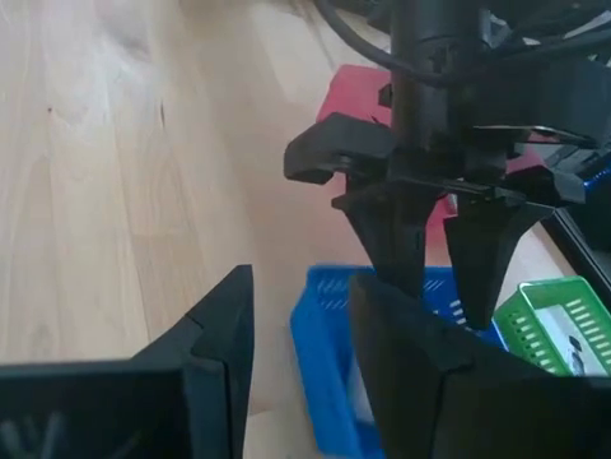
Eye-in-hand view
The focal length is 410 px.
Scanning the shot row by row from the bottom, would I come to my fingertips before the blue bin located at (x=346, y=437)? No
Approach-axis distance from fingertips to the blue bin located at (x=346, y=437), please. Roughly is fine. 6 cm
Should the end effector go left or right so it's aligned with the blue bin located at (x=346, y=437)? Right
